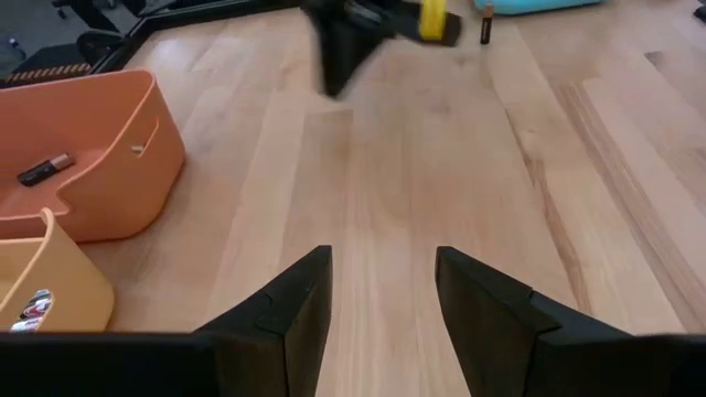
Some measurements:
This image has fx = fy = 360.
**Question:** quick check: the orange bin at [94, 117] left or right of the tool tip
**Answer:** left

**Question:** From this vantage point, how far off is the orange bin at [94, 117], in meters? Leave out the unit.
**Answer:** 0.344

